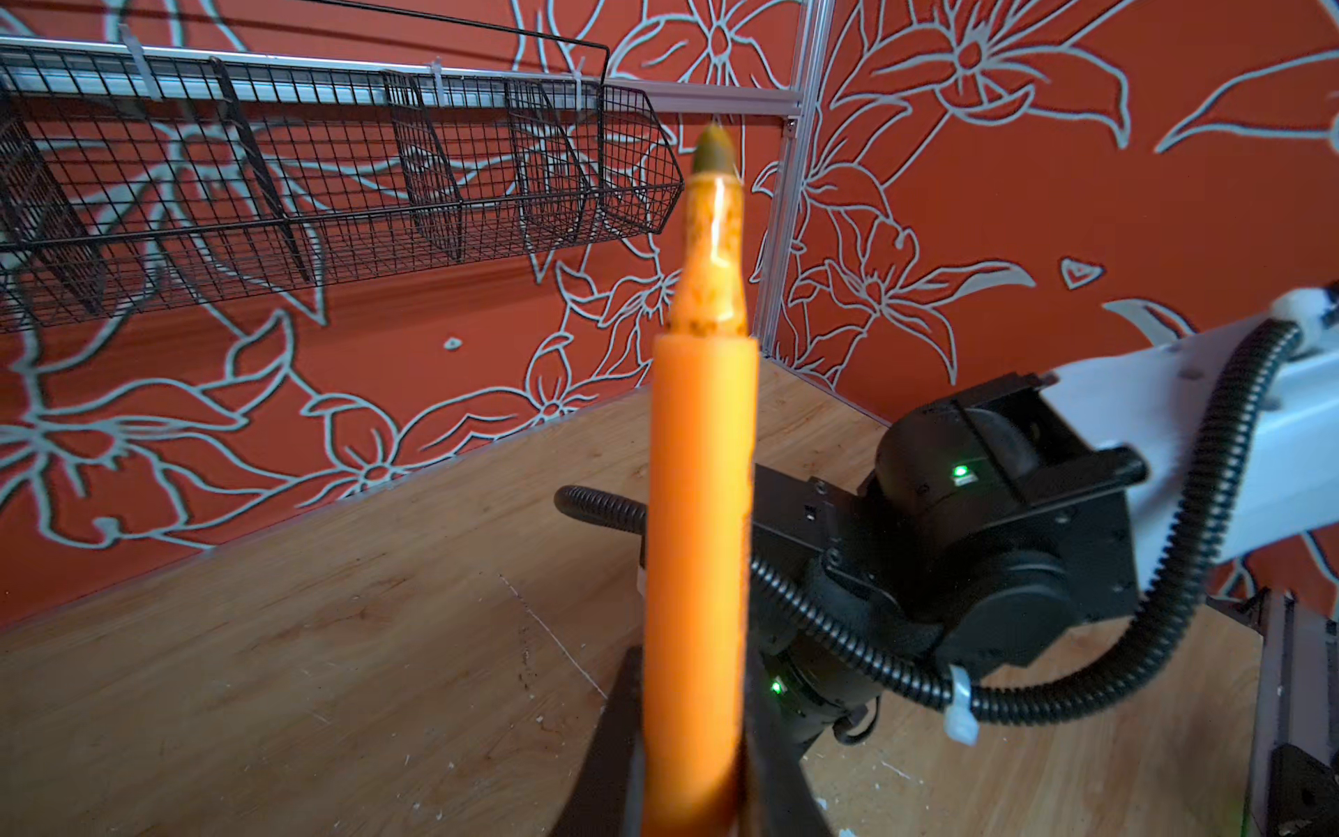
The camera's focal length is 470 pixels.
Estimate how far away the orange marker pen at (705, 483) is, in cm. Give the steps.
Actual size ~ 1.4 cm
Opposite edges: (649, 481), (753, 485)
Size in the image = sqrt((753 - 649)**2 + (485 - 481)**2) = 104 px
Depth = focal length * actual size / size in the image = 470 * 1.4 / 104 = 6.3 cm
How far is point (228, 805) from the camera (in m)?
0.316
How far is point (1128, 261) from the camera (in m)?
0.529
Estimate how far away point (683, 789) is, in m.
0.067
